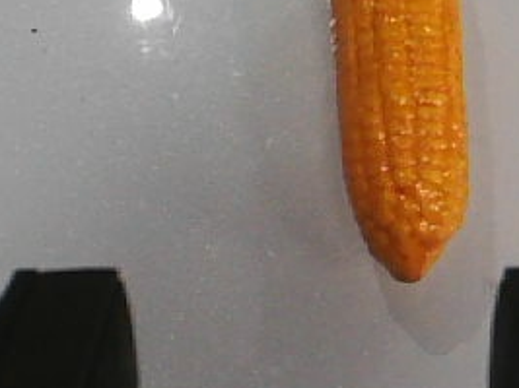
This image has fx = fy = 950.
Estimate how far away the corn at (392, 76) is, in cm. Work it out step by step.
True size ≈ 3.8 cm
Endpoints: (336, 79), (460, 73)
Size in pixels = √((460 - 336)² + (79 - 73)²) = 124 px
Distance = focal length × true size / size in pixels = 950 × 3.8 / 124 = 29.1 cm
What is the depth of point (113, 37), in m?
0.348
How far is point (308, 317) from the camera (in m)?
0.300
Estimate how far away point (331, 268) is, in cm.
30.6
